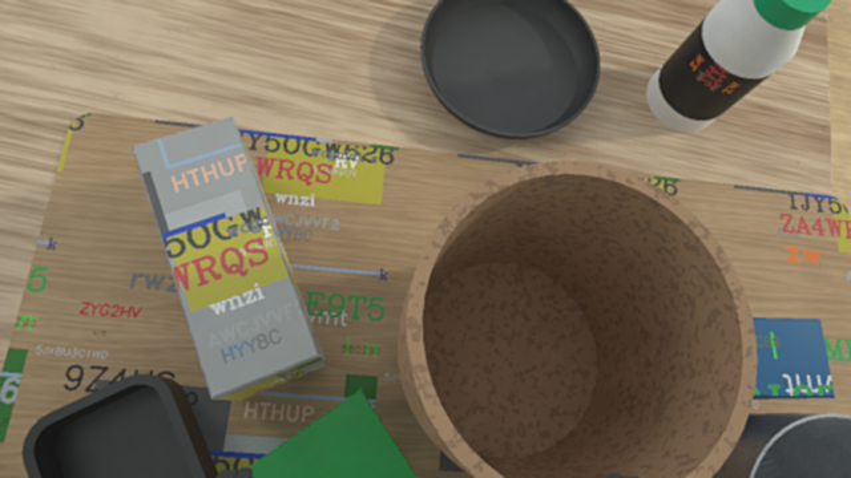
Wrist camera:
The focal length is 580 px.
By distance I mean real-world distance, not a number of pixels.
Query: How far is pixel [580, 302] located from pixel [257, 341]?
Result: 16 cm
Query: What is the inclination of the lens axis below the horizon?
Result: 73 degrees
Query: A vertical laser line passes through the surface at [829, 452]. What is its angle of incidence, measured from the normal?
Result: 89 degrees
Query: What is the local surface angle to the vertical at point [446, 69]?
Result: 90 degrees
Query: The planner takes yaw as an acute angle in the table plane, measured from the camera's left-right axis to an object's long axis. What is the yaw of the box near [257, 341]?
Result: 67 degrees
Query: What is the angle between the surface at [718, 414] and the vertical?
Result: 0 degrees
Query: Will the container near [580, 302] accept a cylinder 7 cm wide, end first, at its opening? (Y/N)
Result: Y
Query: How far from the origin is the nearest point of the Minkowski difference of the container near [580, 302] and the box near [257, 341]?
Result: 3 cm
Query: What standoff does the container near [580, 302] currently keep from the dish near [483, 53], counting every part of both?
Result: 6 cm
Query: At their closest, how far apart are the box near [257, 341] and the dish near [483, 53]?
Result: 11 cm
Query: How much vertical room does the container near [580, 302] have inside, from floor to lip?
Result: 11 cm
